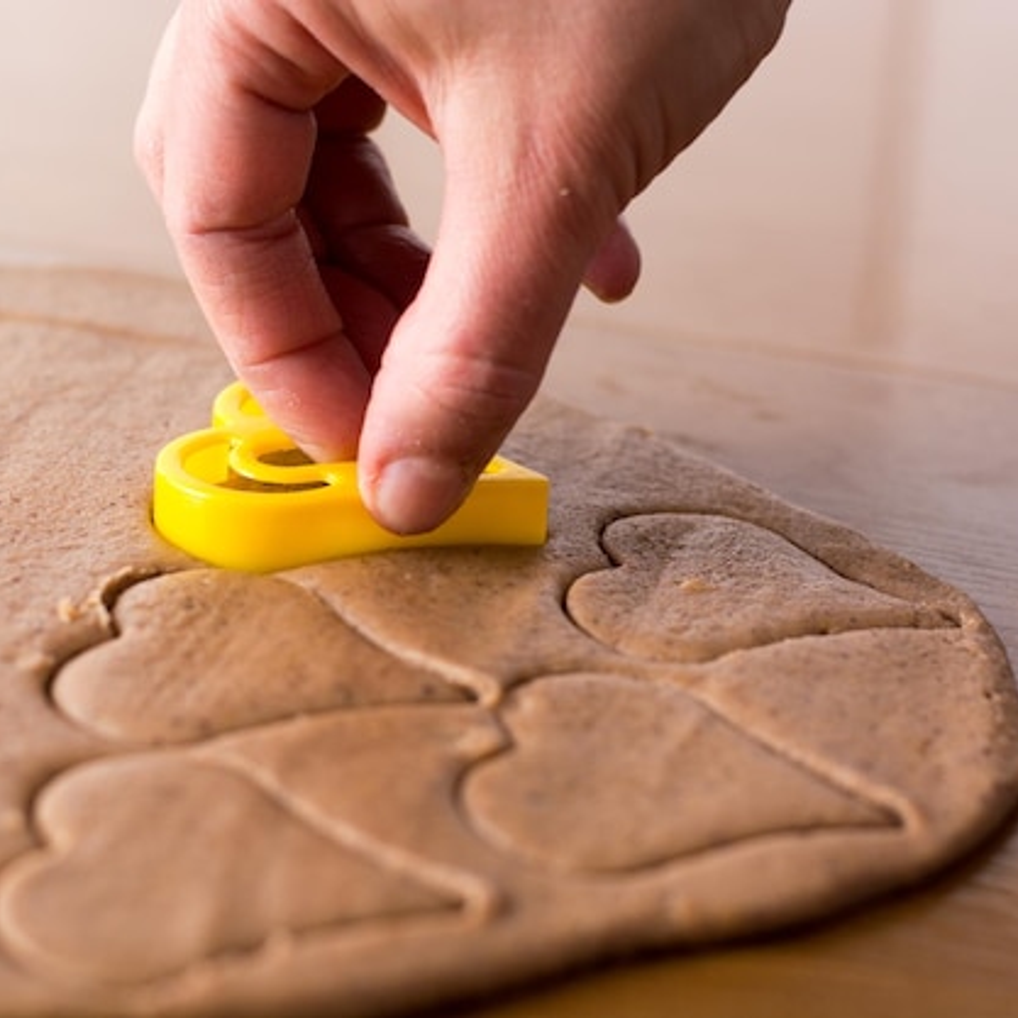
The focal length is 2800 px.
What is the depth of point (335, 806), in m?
0.35
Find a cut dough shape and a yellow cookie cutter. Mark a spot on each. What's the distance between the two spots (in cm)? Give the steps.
Cut dough shape: pixel (184, 872), depth ≈ 33.7 cm
Yellow cookie cutter: pixel (308, 501), depth ≈ 41.0 cm
Difference in the image plane ≈ 4.6 cm
Depth difference = 41.0 - 33.7 = 7.3 cm
Straight-line distance = √(difference in the image plane² + depth difference²) = √(4.6² + 7.3²) = 8.6 cm
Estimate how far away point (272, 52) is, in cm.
40.8
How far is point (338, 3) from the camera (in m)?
0.39
